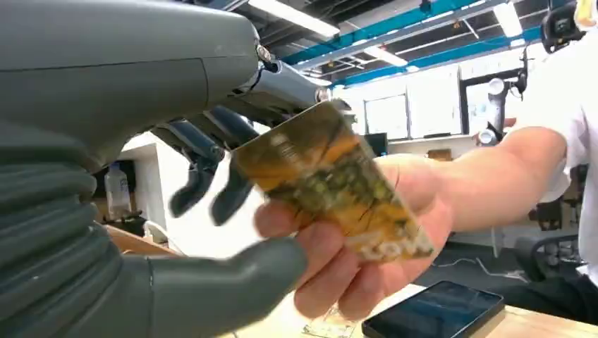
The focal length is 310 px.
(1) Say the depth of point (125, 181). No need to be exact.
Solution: 38 inches
